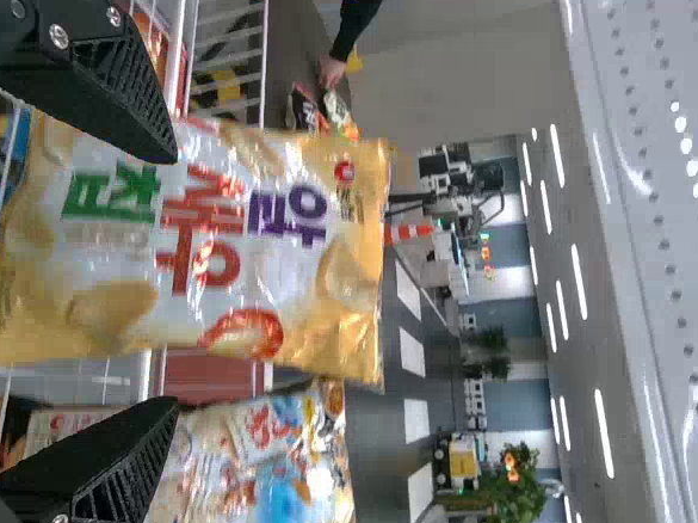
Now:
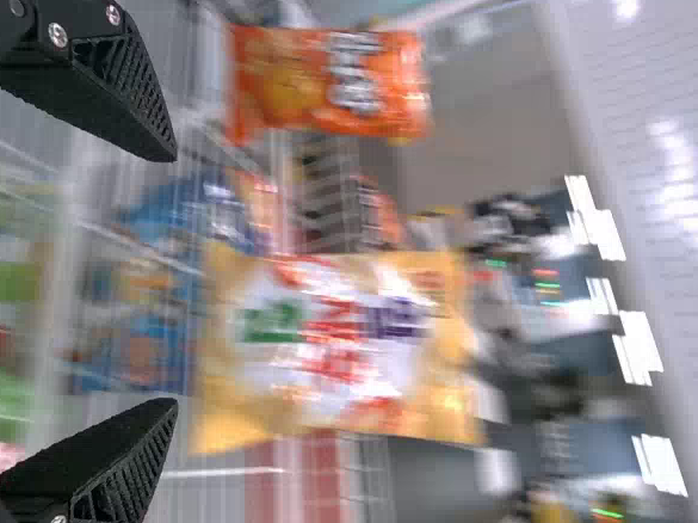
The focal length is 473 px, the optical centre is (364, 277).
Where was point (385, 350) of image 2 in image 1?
[276, 251]
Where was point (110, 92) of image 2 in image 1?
on the gripper
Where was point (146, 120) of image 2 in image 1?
on the gripper
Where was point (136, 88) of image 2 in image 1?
on the gripper
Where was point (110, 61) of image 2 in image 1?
on the gripper
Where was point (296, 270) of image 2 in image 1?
hidden
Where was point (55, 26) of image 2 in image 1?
on the gripper
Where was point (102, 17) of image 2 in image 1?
on the gripper
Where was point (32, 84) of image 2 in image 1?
on the gripper
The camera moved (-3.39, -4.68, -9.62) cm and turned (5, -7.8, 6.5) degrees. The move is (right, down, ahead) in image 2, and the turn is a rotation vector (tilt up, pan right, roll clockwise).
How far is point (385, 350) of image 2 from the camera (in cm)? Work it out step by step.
Same point in image 1: (276, 251)
Lens distortion: small
Without the rotation = (276, 251) rotated by (-5, 7.8, -6.5) degrees = (341, 299)
Disparity in y = 299 - 350 = -51 px
Pixels from centre = 299 - 277 = 22 px
Depth = (focal length * move down - pixels from centre * move ahead) / disparity = (473 * (-4.68) - 22 * (-9.62)) / (-51) = (-2213.64 - (-211.64)) / (-51) = -2002 / (-51) = 39.3 cm
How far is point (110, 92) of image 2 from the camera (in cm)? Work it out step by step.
Same point in image 1: it moves with the camera, so can't triangulate
Estimated depth ≈ 11.7 cm
